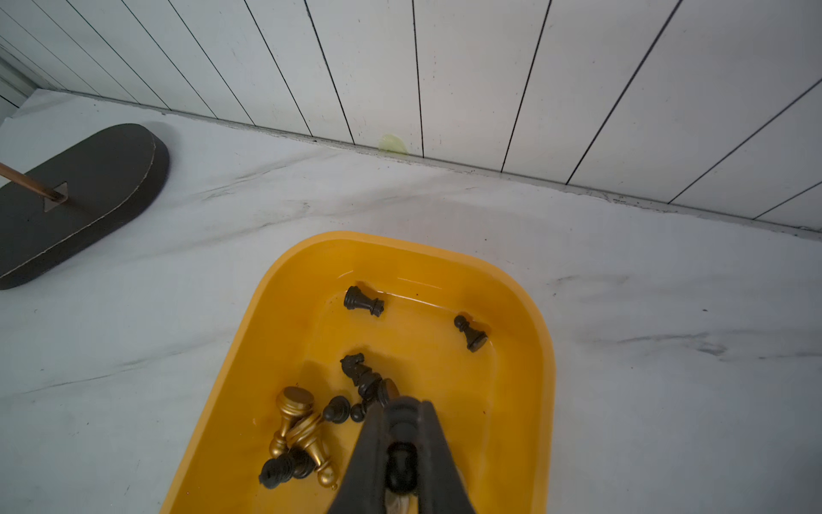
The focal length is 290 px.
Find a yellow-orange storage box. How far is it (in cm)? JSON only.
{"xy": [249, 356], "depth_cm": 16.6}
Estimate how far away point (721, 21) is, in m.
0.137
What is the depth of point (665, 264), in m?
0.207
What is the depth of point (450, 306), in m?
0.209
